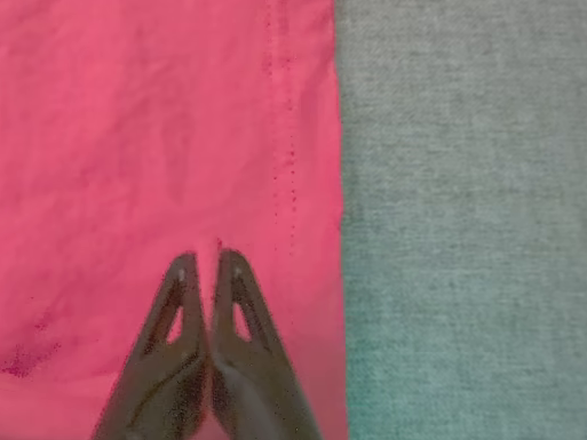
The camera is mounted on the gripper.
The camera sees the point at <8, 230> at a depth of 13cm.
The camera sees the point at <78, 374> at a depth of 12cm.
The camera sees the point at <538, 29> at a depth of 16cm.
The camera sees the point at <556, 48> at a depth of 16cm.
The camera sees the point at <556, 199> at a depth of 15cm.
